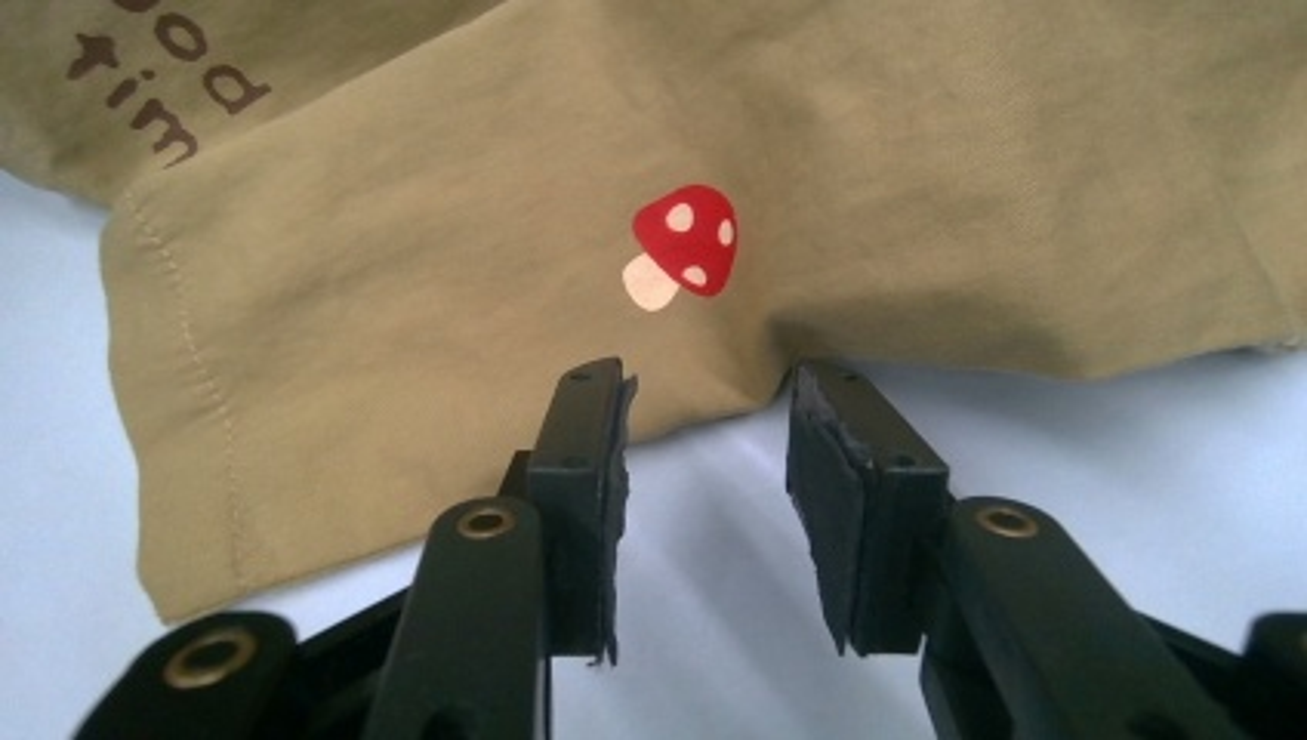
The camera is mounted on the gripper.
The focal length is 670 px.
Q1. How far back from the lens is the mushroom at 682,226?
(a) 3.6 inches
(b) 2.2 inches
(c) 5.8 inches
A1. c

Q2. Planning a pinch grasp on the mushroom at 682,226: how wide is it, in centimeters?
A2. 1.9 centimeters

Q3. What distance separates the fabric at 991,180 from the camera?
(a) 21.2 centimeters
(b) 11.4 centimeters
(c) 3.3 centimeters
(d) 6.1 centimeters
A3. b

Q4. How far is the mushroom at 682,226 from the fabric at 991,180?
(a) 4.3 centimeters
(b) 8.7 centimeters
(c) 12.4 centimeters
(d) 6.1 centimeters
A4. d

